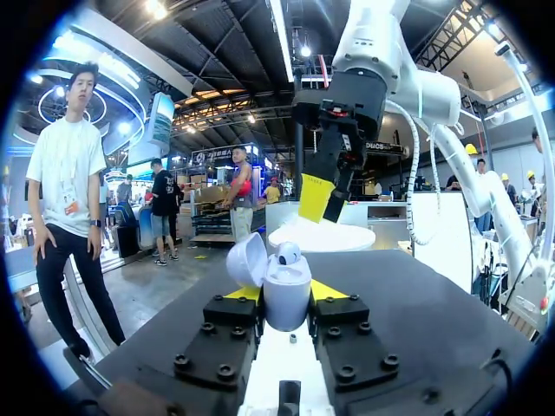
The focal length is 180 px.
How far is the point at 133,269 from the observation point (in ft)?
5.673

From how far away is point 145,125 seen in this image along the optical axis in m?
2.715

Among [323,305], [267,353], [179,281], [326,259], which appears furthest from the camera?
[179,281]

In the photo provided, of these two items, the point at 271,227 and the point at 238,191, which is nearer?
the point at 271,227

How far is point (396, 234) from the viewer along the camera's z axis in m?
1.889

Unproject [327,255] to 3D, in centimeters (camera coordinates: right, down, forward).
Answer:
(15.0, 15.6, 63.4)

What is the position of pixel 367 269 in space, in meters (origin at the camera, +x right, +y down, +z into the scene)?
(0.237, 0.168, 0.475)

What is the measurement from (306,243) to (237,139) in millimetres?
5933

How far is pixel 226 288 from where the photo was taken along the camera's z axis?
0.396 meters

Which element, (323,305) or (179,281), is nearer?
(323,305)

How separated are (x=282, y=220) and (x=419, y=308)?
1247 mm

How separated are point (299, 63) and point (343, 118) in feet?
11.159

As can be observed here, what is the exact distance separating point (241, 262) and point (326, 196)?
0.342ft

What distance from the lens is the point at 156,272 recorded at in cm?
176.6

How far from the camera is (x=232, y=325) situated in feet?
0.223

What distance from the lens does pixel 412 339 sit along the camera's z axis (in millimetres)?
175

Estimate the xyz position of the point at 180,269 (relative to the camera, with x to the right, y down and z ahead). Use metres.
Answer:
(-1.345, 0.732, 1.985)

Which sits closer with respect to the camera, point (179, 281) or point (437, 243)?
point (437, 243)

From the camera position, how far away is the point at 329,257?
1.983 feet

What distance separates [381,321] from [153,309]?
1.653 m

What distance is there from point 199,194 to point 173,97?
2302mm

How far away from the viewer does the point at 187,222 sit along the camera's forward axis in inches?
128.44

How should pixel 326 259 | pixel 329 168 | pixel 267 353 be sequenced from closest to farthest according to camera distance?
pixel 329 168
pixel 267 353
pixel 326 259
